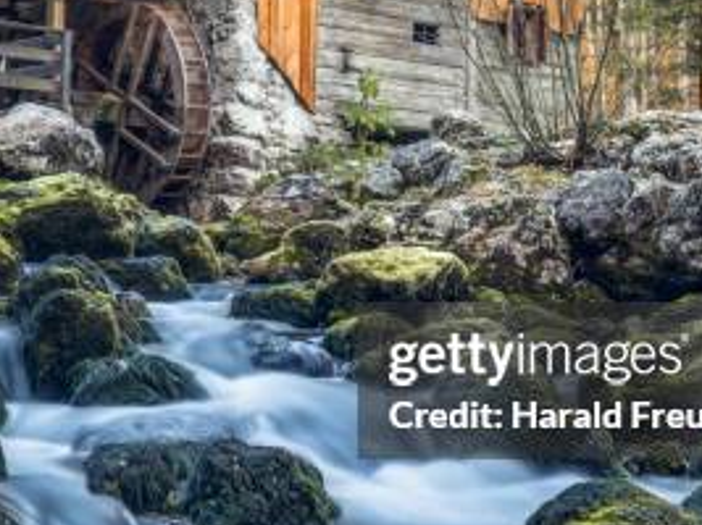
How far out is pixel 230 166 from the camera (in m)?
18.4

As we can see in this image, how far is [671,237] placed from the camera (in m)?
11.0

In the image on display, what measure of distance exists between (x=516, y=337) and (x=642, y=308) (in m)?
2.13

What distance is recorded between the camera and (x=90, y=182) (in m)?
13.1

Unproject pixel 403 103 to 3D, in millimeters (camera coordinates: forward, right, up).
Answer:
(20230, 791, 2426)

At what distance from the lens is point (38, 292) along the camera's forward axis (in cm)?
917

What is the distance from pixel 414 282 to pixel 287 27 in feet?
30.1

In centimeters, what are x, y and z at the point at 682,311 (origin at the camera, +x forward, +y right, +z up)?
(1037, 250, -36)

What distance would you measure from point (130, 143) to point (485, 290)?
946 centimetres

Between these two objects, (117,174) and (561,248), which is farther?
(117,174)

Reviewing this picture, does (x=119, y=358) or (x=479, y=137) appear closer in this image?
(x=119, y=358)

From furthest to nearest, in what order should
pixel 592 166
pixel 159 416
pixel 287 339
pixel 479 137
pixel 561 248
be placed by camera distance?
pixel 479 137 > pixel 592 166 > pixel 561 248 > pixel 287 339 > pixel 159 416

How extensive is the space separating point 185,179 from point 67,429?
446 inches

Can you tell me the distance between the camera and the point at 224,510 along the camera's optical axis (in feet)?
20.3

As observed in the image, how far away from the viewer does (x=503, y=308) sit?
10208 millimetres

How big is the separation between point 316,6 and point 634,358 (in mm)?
11321

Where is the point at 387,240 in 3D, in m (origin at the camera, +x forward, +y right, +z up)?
(12.91, 0.35, 0.22)

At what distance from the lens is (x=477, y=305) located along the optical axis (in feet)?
33.6

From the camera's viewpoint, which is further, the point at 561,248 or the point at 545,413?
the point at 561,248

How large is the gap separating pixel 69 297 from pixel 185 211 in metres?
10.2

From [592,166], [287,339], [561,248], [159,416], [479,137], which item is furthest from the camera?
[479,137]

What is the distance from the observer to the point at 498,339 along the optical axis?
29.4ft

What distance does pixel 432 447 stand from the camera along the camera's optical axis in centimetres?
803
